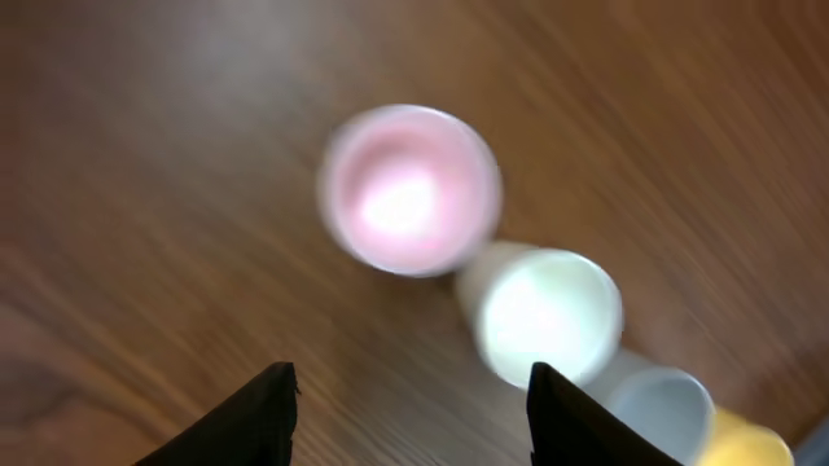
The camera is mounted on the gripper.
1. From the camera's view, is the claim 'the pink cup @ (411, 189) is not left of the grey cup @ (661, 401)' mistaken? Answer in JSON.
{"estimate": "yes"}
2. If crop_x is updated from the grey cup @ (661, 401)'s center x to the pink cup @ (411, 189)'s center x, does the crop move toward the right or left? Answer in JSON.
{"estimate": "left"}
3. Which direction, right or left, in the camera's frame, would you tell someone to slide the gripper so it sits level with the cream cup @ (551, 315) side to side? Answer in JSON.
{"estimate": "right"}
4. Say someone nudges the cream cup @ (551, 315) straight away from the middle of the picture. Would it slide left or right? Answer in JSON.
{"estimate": "right"}
